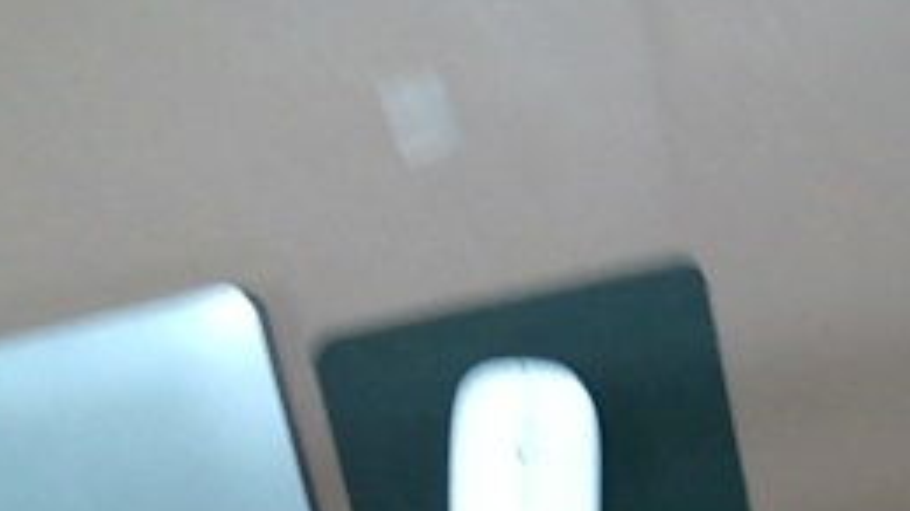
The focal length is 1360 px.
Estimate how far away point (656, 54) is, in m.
0.521
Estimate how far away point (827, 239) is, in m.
0.534
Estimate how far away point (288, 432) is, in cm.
55.7
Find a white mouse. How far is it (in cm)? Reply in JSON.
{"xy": [526, 421], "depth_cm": 55.0}
